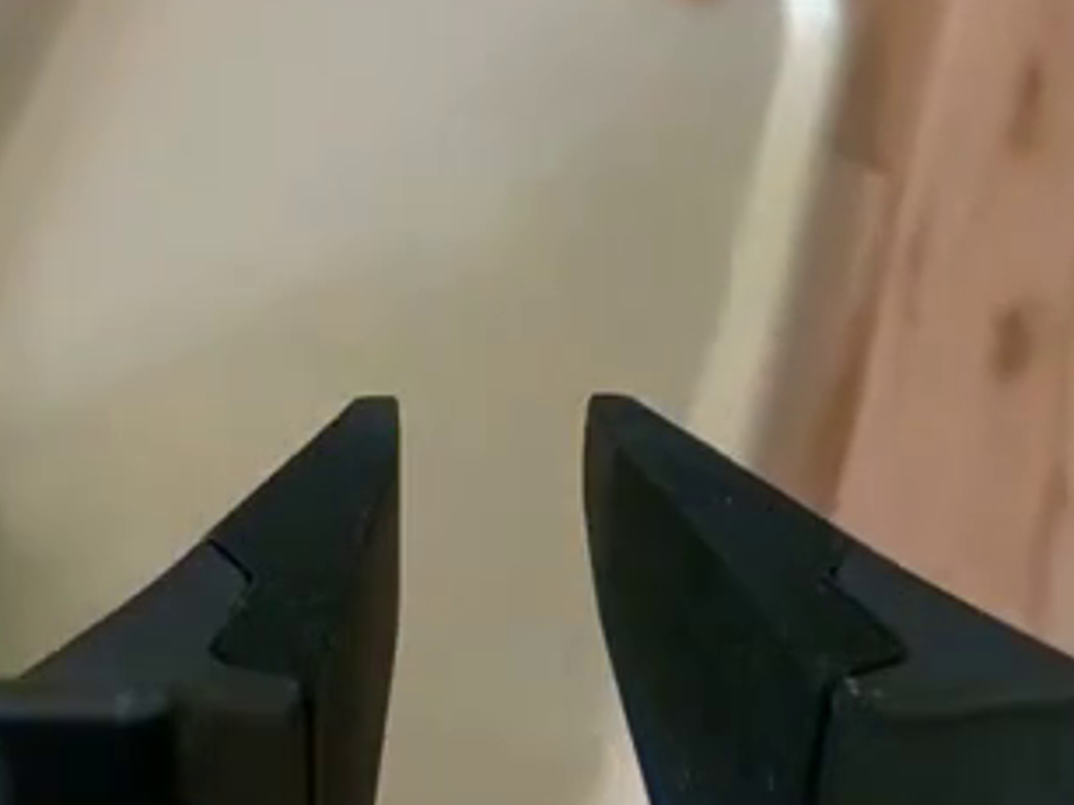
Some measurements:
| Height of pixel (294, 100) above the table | 0 millimeters |
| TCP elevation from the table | 331 millimeters |
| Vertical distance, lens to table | 438 millimeters |
